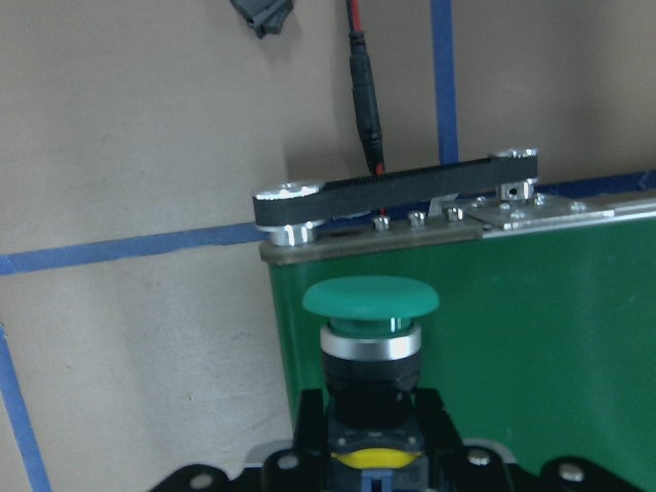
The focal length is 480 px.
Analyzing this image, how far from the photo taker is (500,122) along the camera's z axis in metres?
0.239

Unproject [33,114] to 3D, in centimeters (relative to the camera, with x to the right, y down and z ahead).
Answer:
(-13.6, -6.1, 21.7)

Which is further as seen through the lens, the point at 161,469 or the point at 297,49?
the point at 161,469

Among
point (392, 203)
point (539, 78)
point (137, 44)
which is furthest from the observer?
point (539, 78)

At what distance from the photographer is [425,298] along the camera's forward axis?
140 millimetres

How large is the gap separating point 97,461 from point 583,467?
251mm

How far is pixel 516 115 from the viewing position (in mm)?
239

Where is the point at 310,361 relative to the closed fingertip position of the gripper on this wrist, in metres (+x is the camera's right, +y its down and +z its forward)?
(-0.020, -0.014, 0.021)

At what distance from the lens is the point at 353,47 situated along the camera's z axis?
0.220 metres

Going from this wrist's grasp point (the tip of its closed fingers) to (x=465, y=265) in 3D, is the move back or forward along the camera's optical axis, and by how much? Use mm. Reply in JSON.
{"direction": "forward", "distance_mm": 19}

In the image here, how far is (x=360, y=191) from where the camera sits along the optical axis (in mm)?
174

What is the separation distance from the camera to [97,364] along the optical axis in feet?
0.813

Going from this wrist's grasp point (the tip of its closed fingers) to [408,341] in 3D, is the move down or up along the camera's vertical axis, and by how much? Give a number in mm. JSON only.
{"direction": "up", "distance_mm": 30}

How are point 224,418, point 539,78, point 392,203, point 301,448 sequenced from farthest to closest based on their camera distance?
1. point 224,418
2. point 539,78
3. point 392,203
4. point 301,448

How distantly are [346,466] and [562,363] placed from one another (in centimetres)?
11.4

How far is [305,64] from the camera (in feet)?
0.732

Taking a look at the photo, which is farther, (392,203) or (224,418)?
(224,418)

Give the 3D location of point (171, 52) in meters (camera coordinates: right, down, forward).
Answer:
(-0.073, -0.089, 0.217)

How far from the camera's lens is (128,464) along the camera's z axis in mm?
263

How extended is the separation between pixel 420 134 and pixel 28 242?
0.199m

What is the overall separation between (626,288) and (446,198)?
0.080 m

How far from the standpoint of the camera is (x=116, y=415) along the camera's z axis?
25.6 cm

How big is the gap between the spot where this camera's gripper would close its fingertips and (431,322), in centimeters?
4.6

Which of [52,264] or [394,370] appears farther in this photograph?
[52,264]

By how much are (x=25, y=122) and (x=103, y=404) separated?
0.147m

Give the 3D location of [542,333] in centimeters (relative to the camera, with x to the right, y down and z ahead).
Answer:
(8.5, 3.5, 19.1)

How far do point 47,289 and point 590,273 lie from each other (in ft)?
0.815
